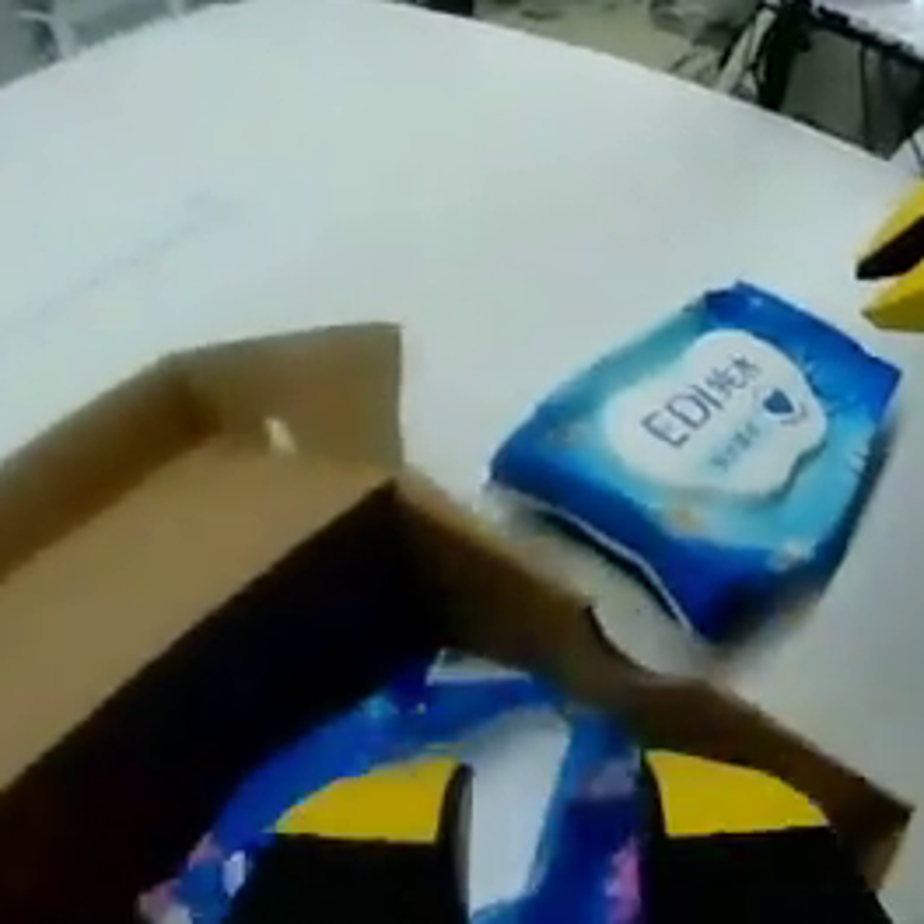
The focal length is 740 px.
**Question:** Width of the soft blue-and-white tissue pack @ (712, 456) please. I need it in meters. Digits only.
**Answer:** 0.120

